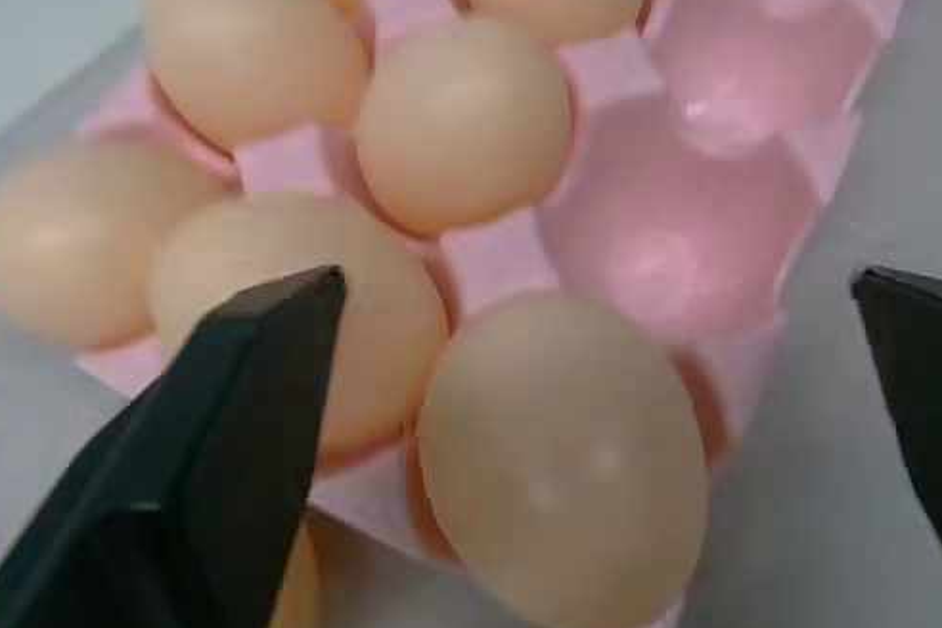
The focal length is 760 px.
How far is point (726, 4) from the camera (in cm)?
16.1
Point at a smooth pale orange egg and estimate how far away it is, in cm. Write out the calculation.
Location: (253, 56)
Edges: (152, 66), (347, 23)
Span in pixels = √((347 - 152)² + (66 - 23)²) = 200 px
Actual span ≈ 3.7 cm
Depth = focal length × actual span / span in pixels = 760 × 3.7 / 200 = 14.1 cm
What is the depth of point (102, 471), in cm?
6.2
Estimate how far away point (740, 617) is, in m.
0.11
